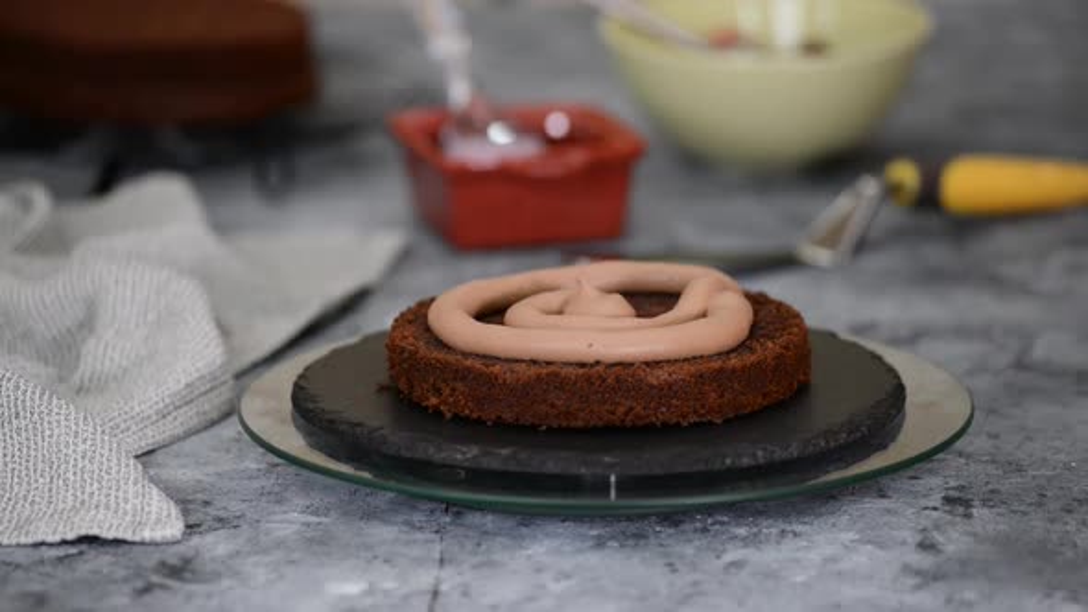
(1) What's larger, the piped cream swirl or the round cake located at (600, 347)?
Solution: The round cake
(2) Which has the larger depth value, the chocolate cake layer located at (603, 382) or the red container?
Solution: The red container
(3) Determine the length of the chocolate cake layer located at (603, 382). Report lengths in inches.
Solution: 7.4 in
